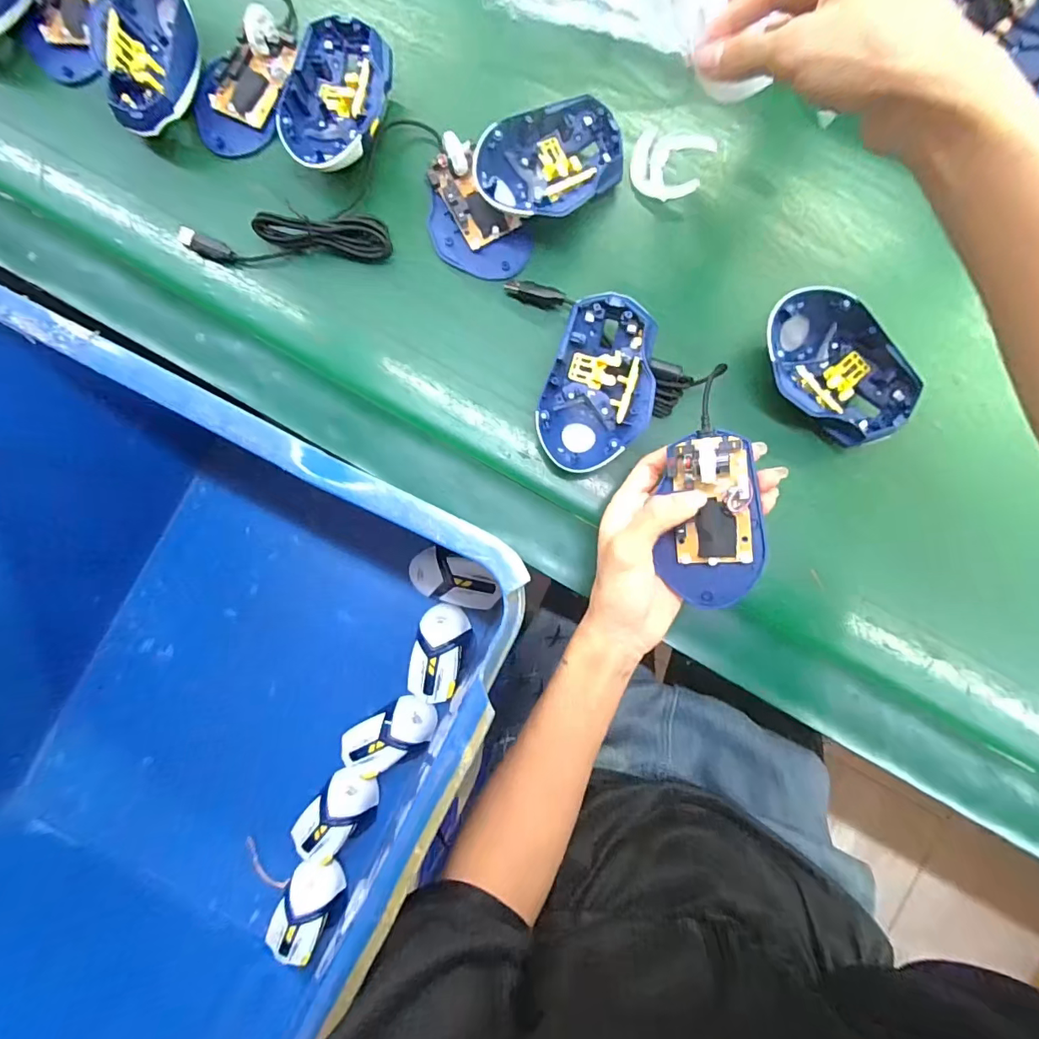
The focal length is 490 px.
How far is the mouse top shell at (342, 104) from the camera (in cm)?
37.3
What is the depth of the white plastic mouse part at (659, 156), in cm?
38.4
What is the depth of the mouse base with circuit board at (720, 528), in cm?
31.3
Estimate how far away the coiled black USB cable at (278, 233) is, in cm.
37.7
